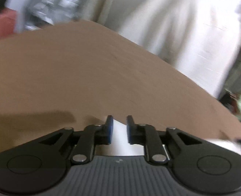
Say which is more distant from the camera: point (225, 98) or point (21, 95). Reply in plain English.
Comparing point (21, 95) and point (225, 98), the more distant object is point (225, 98).
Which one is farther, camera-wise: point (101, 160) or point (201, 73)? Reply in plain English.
Checking point (101, 160) against point (201, 73), the farther from the camera turns out to be point (201, 73).
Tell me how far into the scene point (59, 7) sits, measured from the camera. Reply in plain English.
Point (59, 7) appears at a camera distance of 69.6 centimeters.
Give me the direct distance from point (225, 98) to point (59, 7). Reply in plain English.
Point (225, 98) and point (59, 7) sit about 152.6 centimeters from each other.
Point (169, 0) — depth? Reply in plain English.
From where the picture was taken, point (169, 0) is about 65.3 centimeters away.
